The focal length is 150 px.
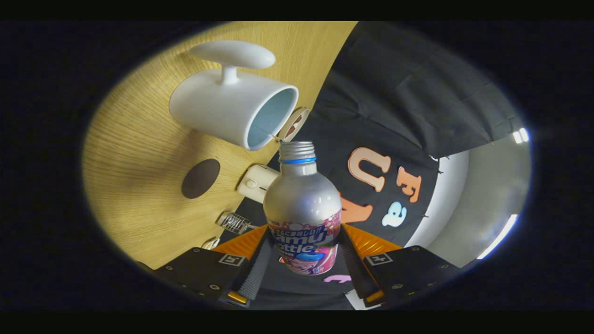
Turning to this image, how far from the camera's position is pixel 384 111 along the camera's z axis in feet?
2.517

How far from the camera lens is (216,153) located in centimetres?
25.7

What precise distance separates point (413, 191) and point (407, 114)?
1.951ft

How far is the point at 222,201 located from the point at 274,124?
371mm

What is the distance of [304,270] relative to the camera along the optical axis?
121mm

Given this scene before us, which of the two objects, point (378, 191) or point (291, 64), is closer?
point (291, 64)

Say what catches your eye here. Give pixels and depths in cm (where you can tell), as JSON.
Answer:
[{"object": "white cup", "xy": [217, 104], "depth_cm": 9.4}, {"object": "dark brown round coaster", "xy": [201, 178], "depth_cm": 24.9}, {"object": "small white cylinder", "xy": [258, 182], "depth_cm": 47.5}, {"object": "wooden table", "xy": [137, 138]}, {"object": "silver bottle", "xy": [302, 199], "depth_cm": 10.4}]

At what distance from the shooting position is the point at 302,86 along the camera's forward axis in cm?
42.0

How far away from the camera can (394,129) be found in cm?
83.3

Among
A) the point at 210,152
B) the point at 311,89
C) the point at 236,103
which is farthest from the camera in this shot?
the point at 311,89

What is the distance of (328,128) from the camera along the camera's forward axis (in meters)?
0.864

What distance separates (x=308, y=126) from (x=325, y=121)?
110 mm

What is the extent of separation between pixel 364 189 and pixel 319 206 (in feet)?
2.671

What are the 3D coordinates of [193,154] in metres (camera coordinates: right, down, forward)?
(-0.154, -0.022, 0.193)

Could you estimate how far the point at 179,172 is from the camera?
7.05 inches

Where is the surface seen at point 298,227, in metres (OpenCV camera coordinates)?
(0.001, 0.050, 0.104)

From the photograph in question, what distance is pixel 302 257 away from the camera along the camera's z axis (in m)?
0.113

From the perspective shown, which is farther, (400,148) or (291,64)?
(400,148)
